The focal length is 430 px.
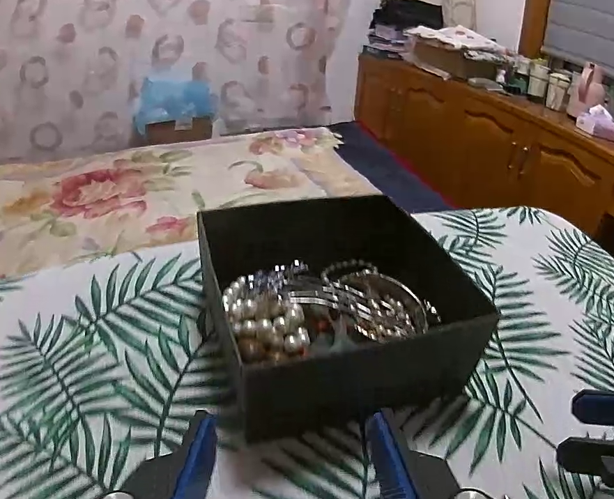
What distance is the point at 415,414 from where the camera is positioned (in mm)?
206

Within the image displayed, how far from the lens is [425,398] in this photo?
8.27 inches

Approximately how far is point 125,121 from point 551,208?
184.2 centimetres

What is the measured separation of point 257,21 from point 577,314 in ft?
6.611

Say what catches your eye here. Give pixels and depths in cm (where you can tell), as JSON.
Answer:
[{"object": "floral bedspread", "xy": [101, 202], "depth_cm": 99.3}, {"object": "cluttered wooden cabinet", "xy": [505, 139], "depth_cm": 143.9}, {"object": "ring-patterned curtain", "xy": [101, 0]}, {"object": "palm-leaf tablecloth", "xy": [31, 397], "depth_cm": 18.9}]

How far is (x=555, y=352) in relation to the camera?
25.2 centimetres

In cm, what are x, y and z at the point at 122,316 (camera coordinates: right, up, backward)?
(-11.6, -3.9, -25.0)

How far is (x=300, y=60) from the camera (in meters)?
2.034

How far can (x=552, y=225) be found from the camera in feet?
1.367

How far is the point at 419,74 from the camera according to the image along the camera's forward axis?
1.806 metres

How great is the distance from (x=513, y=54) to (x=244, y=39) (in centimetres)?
124.4

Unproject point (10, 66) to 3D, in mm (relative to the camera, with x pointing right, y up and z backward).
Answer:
(-1296, 882, -1462)

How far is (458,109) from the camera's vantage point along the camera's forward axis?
5.356 feet

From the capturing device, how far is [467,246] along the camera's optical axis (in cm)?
35.2

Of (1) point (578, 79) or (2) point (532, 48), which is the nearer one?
(1) point (578, 79)

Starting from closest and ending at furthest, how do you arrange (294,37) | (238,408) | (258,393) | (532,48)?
(258,393) < (238,408) < (532,48) < (294,37)

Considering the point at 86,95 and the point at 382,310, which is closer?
the point at 382,310

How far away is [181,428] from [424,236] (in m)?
0.173
